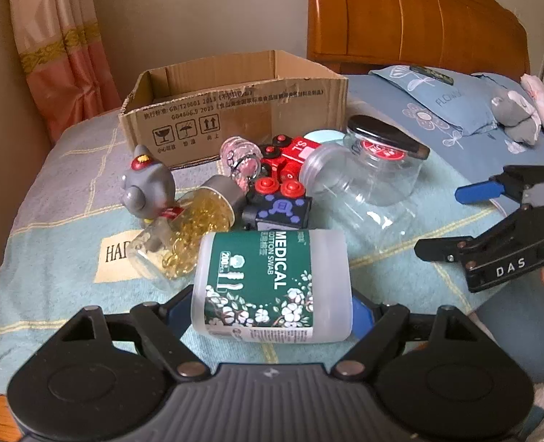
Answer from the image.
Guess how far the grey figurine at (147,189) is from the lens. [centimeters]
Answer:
about 17.0 centimeters
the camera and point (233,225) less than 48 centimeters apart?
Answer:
yes
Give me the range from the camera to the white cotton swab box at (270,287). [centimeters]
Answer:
about 12.7 centimeters
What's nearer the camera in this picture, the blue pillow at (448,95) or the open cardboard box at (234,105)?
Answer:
the open cardboard box
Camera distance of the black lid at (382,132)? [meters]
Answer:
about 0.232 meters
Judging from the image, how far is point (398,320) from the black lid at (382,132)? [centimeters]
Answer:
about 20.1 centimeters
